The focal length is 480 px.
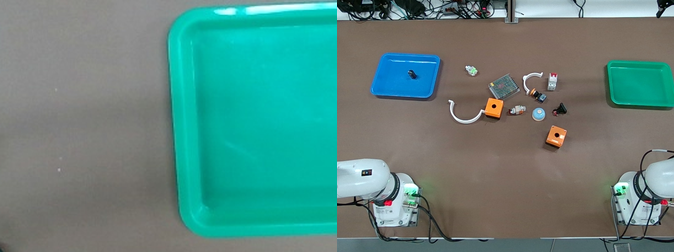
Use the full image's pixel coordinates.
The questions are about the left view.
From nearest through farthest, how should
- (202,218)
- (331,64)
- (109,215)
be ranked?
(331,64), (202,218), (109,215)

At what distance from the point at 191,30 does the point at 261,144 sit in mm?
155

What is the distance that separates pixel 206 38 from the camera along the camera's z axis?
538 millimetres

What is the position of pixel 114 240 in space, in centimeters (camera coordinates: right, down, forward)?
(-6.6, 14.2, 60.3)

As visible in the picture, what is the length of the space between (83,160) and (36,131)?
64 mm

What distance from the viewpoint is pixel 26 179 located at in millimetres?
604

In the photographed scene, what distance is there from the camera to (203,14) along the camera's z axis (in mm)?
508

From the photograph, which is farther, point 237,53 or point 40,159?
point 40,159

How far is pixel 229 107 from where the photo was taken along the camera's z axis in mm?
550

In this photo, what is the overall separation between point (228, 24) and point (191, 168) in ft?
0.557

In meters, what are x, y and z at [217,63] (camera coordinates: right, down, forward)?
(0.056, -0.072, 0.542)

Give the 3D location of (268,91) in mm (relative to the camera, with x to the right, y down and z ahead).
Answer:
(116, -40, 539)

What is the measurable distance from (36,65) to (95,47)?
0.073m

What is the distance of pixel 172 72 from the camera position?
20.83 inches

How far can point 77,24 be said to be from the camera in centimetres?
55.6

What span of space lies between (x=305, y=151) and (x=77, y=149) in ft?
0.893

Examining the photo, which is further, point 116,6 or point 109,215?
point 109,215

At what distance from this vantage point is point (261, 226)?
0.547 metres

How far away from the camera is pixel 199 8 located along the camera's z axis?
53.2cm

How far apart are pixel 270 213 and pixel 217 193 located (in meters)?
0.068

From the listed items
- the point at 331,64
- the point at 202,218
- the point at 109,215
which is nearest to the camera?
the point at 331,64

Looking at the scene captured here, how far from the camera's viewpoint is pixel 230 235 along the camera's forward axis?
21.76 inches

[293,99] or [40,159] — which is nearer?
[293,99]
